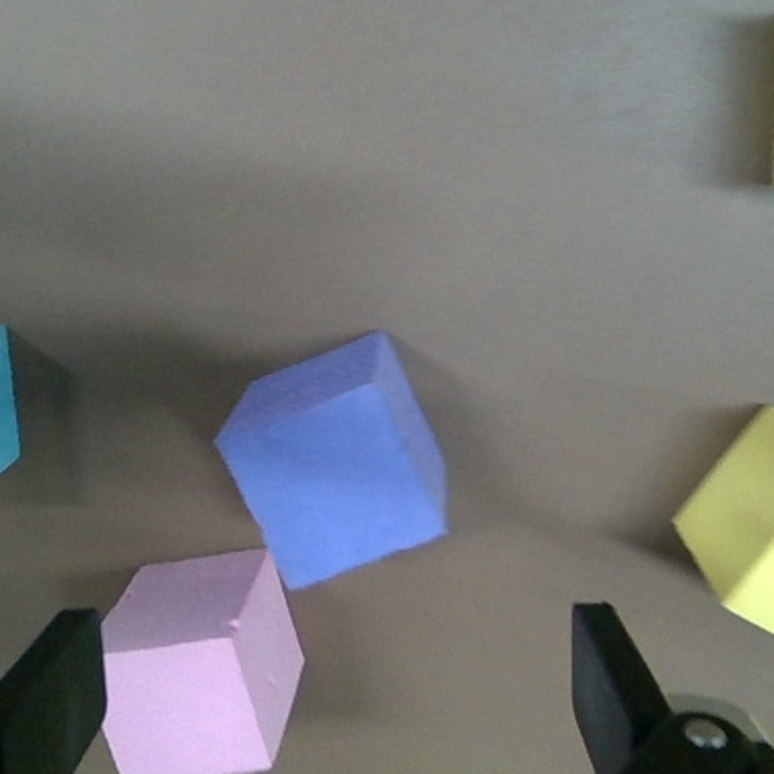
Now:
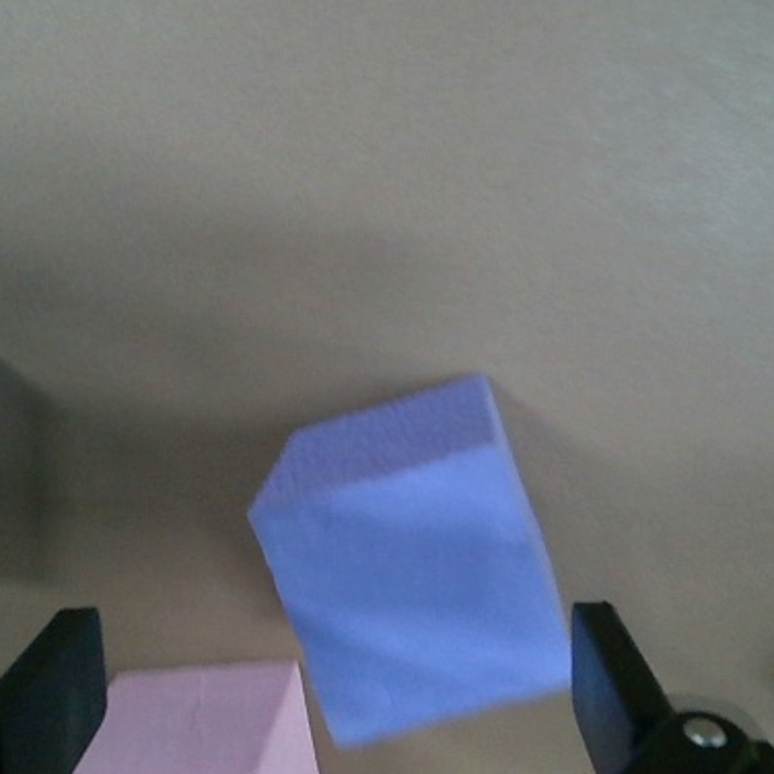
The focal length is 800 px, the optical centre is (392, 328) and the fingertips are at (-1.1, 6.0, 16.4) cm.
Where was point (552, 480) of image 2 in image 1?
[442, 403]
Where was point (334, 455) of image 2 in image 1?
[271, 397]
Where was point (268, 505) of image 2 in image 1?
[229, 435]
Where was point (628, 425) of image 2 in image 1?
[492, 359]
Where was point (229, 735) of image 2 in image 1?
[221, 595]
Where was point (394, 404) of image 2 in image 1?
[319, 357]
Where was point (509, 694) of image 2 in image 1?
[399, 547]
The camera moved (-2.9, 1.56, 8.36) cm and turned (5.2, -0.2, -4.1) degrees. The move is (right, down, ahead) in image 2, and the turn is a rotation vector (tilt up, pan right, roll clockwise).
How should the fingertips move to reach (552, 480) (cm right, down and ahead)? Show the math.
In image 1: (442, 403)
Lens distortion: small
Corrected for the turn = (442, 403) rotated by (-5.2, 0.2, 4.1) degrees = (437, 481)
Disparity in x = 437 − 552 = -115 px
Pixels from centre = 437 − 392 = 45 px
Depth = (focal length × move right − pixels from centre × move ahead) ÷ disparity = (800 × (-2.9) − 45 × 8.36) ÷ (-115) = (-2320 − 376.2) ÷ (-115) = -2696.2 ÷ (-115) = 23.4 cm
Right of the camera = (x − centre x) × depth ÷ focal length = (552 − 392) × 23.4 ÷ 800 = 4.7 cm
Down from the camera = (y − centre y) × depth ÷ focal length = (480 − 328) × 23.4 ÷ 800 = 4.4 cm
Offset = (right, down, depth) − fingertips = (4.7, 4.4, 23.4) − (-1.1, 6.0, 16.4) = (5.8, -1.6, 7.0) cm
Would the fingertips close on that exact spot? no
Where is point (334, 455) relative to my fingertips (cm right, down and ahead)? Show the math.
In image 1: (271, 397)
Lens distortion: small
Corrected for the turn = (271, 397) rotated by (-5.2, 0.2, 4.1) degrees = (265, 462)
Disparity in x = 265 − 334 = -69 px
Pixels from centre = 265 − 392 = -127 px
Depth = (focal length × move right − pixels from centre × move ahead) ÷ disparity = (800 × (-2.9) − (-127) × 8.36) ÷ (-69) = (-2320 − (-1061.72)) ÷ (-69) = -1258.28 ÷ (-69) = 18.2 cm
Right of the camera = (x − centre x) × depth ÷ focal length = (334 − 392) × 18.2 ÷ 800 = -1.3 cm
Down from the camera = (y − centre y) × depth ÷ focal length = (455 − 328) × 18.2 ÷ 800 = 2.9 cm
Offset = (right, down, depth) − fingertips = (-1.3, 2.9, 18.2) − (-1.1, 6.0, 16.4) = (-0.2, -3.1, 1.8) cm
Would the fingertips close on that exact spot? no
